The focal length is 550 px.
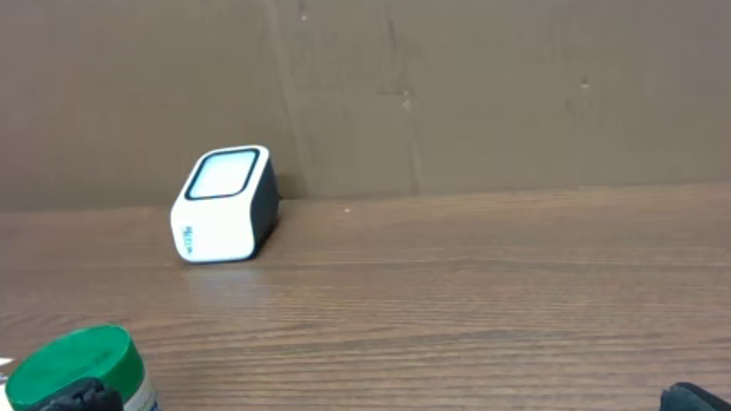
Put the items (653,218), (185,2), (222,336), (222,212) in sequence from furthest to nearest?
(185,2) → (222,212) → (653,218) → (222,336)

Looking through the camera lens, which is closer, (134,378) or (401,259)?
(134,378)

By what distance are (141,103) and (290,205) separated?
25.2 centimetres

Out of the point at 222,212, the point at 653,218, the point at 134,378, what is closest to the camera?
the point at 134,378

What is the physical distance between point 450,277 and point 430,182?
203mm

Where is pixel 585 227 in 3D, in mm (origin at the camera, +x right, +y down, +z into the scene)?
(216, 21, 518)

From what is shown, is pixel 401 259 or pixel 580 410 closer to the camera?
pixel 580 410

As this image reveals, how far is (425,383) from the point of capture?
367 millimetres

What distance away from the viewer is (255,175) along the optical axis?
598mm

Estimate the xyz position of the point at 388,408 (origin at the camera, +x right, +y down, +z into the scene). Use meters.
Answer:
(0.015, 0.132, 0.353)

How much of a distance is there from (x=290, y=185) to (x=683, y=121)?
18.45 inches

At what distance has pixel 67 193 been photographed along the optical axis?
2.917 feet

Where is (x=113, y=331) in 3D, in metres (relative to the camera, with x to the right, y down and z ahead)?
(-0.153, 0.077, 0.339)

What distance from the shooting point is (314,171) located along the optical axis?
2.315ft

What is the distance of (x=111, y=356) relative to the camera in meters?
0.313

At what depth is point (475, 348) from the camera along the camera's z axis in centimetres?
39.0

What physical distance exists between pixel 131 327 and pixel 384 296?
0.231 meters

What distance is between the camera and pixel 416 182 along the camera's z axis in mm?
667

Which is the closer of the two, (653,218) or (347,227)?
(653,218)

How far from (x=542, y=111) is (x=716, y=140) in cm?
18.0

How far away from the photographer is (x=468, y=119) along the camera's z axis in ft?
2.006

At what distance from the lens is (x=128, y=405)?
0.312m

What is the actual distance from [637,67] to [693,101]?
66 millimetres
